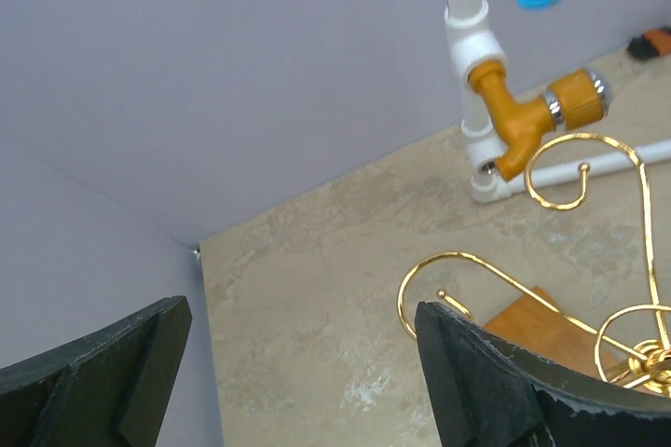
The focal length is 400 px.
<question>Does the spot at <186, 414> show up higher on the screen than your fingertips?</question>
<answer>No.</answer>
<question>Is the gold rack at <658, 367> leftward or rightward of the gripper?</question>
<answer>right</answer>
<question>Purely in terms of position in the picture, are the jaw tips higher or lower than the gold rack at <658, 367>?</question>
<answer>Higher.</answer>
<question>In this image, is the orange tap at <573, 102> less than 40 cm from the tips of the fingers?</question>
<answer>Yes.</answer>
